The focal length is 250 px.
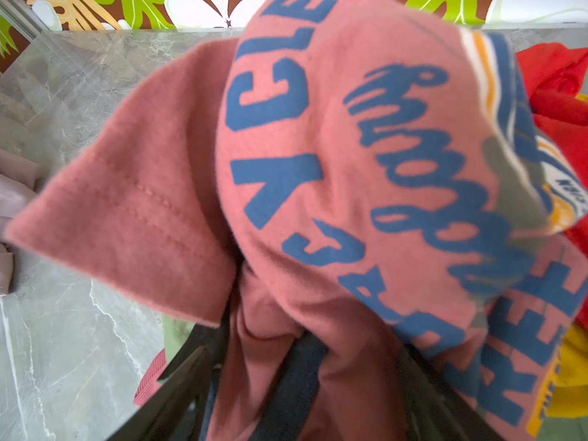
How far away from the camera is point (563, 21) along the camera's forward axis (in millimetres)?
287

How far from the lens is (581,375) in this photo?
0.12m

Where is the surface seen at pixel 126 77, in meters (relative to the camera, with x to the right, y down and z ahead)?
(-0.267, -0.215, 0.406)

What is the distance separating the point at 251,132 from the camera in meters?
0.07

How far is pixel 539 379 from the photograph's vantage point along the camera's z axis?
84 millimetres

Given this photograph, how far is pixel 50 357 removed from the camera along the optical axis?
248mm

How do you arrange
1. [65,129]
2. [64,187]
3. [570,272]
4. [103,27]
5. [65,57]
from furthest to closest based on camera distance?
[103,27], [65,57], [65,129], [570,272], [64,187]

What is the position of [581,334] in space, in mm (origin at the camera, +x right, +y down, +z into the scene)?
(146, 54, 120)

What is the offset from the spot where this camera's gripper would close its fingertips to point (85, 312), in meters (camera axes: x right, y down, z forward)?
(-0.212, 0.037, 0.164)

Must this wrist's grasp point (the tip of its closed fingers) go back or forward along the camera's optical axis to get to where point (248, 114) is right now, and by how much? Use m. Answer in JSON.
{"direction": "back", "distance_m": 0.027}

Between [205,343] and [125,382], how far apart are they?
0.668 feet

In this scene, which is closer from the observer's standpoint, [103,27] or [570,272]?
[570,272]

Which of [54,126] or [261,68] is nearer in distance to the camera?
[261,68]

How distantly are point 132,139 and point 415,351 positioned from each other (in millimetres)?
106

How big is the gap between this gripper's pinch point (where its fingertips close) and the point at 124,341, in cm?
22.2

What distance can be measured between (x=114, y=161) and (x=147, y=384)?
0.19 metres

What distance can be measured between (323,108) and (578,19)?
1.467ft

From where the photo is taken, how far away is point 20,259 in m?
0.30

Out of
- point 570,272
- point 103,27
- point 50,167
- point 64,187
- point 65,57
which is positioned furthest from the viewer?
point 103,27

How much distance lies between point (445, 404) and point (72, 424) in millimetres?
302

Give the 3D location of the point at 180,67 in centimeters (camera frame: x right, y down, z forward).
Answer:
(-3.4, -4.4, 7.7)

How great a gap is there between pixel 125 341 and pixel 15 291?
164 mm

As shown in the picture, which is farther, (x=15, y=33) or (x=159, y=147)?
(x=15, y=33)

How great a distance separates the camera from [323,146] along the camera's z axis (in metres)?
0.06

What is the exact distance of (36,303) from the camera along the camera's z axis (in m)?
0.28

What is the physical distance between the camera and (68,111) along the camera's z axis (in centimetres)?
40.2

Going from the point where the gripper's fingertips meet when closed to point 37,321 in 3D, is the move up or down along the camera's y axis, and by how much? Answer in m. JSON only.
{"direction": "down", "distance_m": 0.048}
